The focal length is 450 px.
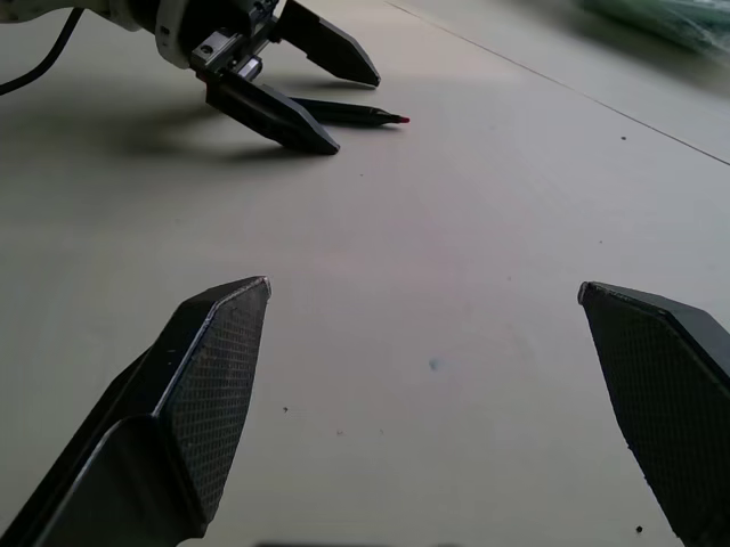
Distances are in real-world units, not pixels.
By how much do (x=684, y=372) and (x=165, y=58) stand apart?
0.919 feet

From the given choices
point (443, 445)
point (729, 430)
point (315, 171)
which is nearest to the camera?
point (729, 430)

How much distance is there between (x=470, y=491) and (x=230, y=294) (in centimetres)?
10.6

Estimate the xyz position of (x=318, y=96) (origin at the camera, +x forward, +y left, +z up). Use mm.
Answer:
(302, 27, 119)

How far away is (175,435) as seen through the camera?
60 millimetres

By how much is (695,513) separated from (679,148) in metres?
0.30

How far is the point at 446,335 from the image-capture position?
0.596ft

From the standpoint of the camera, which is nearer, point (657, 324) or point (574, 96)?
point (657, 324)

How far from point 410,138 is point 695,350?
22.8 cm

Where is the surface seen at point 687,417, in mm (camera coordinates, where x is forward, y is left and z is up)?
(68, -50, -22)

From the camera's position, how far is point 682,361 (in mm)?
69

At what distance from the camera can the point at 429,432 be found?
15.7 centimetres

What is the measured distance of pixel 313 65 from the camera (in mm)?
330

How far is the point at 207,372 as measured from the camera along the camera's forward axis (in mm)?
69

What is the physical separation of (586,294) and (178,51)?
244 mm

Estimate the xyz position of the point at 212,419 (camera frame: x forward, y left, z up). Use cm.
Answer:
(7.1, 2.3, -2.3)

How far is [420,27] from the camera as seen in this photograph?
0.39m

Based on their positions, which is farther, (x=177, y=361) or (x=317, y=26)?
(x=317, y=26)

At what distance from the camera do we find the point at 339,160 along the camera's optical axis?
0.26m

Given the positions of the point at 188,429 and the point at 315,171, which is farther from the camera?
the point at 315,171

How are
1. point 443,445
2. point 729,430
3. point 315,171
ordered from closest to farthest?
1. point 729,430
2. point 443,445
3. point 315,171

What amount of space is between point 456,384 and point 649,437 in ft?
0.31

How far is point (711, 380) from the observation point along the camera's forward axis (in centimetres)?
6.4
